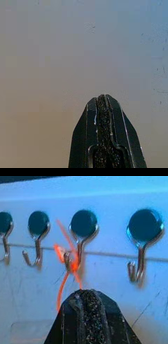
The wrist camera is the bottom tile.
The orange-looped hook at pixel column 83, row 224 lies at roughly 150 millimeters from the camera.
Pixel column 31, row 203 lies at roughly 174 millimeters from the camera.
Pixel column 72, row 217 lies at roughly 155 millimeters from the camera.
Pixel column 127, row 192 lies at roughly 138 millimeters from the camera.
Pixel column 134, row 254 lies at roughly 135 millimeters from the camera.
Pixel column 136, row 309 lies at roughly 133 millimeters from the camera.
